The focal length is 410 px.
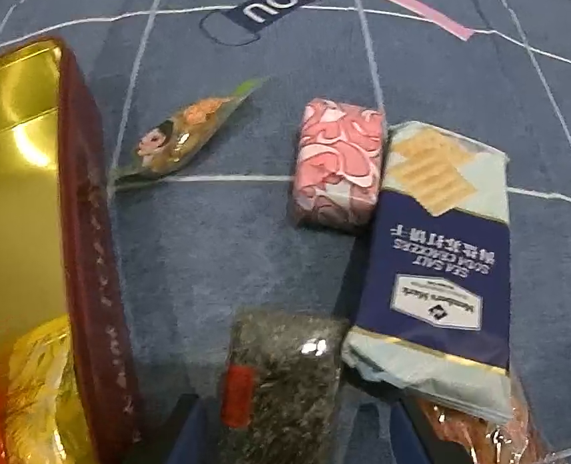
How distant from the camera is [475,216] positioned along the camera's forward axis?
14.1 centimetres

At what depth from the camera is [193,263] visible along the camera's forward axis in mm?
156

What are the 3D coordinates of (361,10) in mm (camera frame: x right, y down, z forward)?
(45, -140, 226)

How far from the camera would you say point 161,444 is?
8.3cm

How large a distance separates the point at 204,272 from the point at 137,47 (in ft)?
0.463

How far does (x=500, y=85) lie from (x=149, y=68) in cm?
19.8

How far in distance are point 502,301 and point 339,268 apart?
64 millimetres

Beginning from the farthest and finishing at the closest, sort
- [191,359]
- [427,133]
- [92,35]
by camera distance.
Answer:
[92,35] → [427,133] → [191,359]

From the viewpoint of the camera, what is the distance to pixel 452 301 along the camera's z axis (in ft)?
0.390

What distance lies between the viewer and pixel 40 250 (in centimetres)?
15.4

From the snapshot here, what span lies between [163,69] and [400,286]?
16.1cm

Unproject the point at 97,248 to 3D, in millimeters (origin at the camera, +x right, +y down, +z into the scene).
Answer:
(-65, 4, 132)

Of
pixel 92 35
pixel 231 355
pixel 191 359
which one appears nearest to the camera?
pixel 231 355

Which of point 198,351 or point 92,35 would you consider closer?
point 198,351

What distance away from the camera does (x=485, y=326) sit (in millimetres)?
114

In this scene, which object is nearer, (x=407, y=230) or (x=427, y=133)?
(x=407, y=230)

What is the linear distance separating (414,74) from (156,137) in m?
0.139

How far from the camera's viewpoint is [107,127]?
18.1 cm

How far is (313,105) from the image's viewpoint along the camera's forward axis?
0.164 metres

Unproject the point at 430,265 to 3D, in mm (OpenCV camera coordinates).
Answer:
(47, 10, 127)

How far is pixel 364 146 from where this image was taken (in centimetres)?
15.4

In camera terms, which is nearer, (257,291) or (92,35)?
(257,291)

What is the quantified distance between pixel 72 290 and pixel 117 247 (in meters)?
0.059
